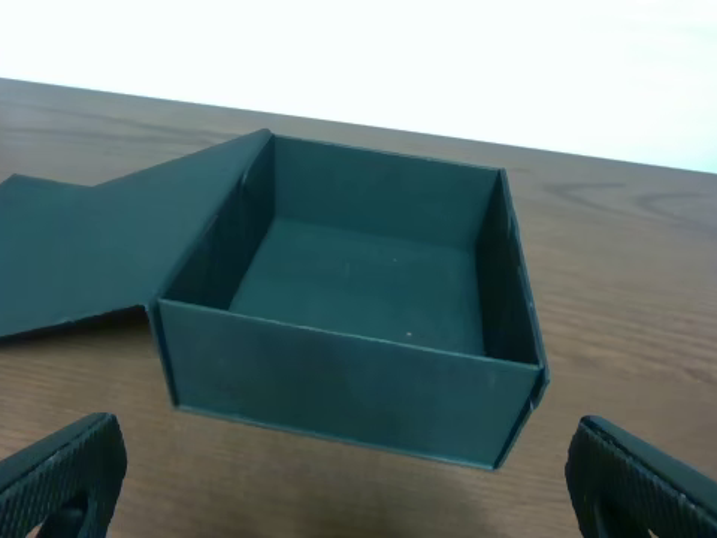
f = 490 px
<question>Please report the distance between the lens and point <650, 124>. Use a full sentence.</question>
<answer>From where the picture was taken, point <650, 124> is about 583 millimetres away.</answer>
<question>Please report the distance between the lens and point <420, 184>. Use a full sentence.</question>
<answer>From where the picture was taken, point <420, 184> is about 376 millimetres away.</answer>
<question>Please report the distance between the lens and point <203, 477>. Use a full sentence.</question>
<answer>From where the picture was taken, point <203, 477> is about 239 millimetres away.</answer>
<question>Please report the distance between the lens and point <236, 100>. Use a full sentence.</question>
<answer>From where the picture was taken, point <236, 100> is about 612 millimetres away.</answer>
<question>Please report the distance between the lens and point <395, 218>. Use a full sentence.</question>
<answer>From where the picture was taken, point <395, 218> is about 398 millimetres away.</answer>
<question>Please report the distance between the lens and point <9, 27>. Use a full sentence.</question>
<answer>From where the picture was taken, point <9, 27> is about 581 millimetres away.</answer>
